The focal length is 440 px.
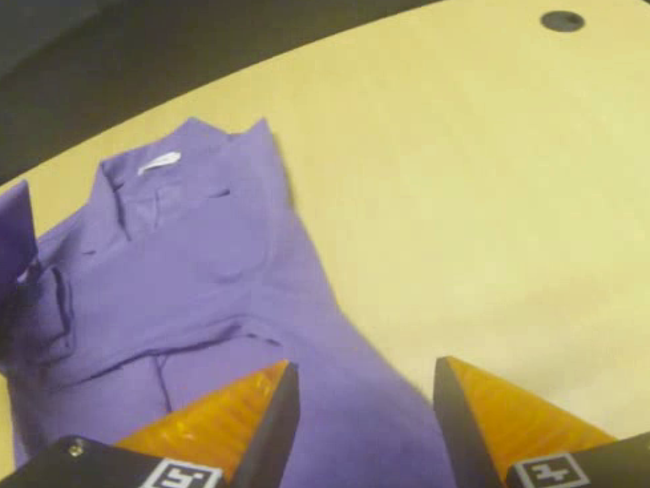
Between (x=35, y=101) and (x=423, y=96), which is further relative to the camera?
(x=35, y=101)

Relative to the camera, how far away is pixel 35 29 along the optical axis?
1.317 feet

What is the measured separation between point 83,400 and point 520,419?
0.330 meters

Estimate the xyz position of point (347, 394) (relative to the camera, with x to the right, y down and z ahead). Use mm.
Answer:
(12, 102, 240)

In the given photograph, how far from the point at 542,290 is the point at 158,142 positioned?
0.434m

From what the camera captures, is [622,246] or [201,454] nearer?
[201,454]

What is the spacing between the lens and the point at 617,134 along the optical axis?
28.4 centimetres

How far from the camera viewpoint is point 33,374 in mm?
330

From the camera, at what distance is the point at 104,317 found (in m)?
0.318

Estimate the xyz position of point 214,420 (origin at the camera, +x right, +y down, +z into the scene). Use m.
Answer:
(-0.032, 0.059, 0.112)

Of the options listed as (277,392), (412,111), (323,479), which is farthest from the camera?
(412,111)

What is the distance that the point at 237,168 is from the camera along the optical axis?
379 millimetres

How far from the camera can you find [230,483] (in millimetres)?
81

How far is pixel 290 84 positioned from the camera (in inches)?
18.62

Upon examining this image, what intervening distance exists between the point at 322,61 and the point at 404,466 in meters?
0.484

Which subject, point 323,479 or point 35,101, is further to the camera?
point 35,101

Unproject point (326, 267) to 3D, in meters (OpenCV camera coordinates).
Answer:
(0.001, 0.020, 0.314)

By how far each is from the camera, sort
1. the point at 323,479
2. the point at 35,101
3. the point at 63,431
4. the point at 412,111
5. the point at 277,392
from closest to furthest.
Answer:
the point at 277,392 → the point at 323,479 → the point at 63,431 → the point at 412,111 → the point at 35,101

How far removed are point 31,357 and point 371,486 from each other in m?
0.343

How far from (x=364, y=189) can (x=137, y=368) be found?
9.60 inches

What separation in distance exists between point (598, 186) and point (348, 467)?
276 mm

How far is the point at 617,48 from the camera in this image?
1.095 ft

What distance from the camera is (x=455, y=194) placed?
12.27 inches
